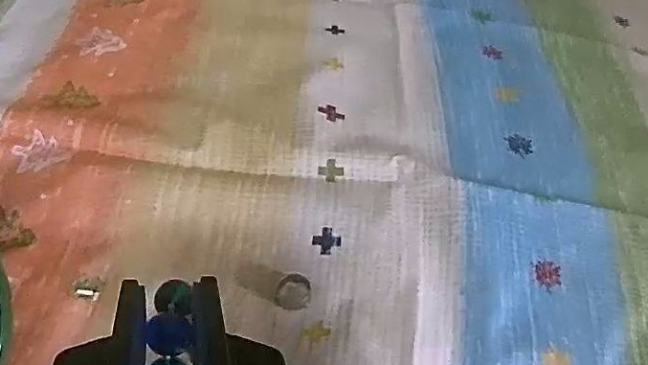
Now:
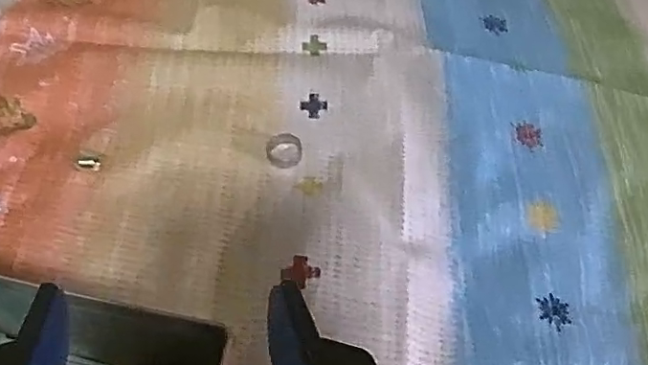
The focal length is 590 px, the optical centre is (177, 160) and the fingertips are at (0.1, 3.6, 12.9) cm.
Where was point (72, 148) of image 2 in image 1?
[70, 274]
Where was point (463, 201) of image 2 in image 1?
[476, 352]
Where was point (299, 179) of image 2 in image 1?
[307, 324]
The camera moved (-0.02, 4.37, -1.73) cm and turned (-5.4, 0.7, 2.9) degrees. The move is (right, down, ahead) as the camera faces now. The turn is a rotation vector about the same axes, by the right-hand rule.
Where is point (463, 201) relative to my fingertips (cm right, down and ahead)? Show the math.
In image 1: (476, 352)
Lens distortion: too large to triangulate
Estimated depth ~ 29.8 cm
Right of the camera ~ 15.8 cm
Down from the camera ~ 2.3 cm
From the fingertips = (right, down, depth) - fingertips = (15.8, 2.3, 29.8) - (0.1, 3.6, 12.9) = (15.7, -1.3, 16.9) cm
Between the fingers? no
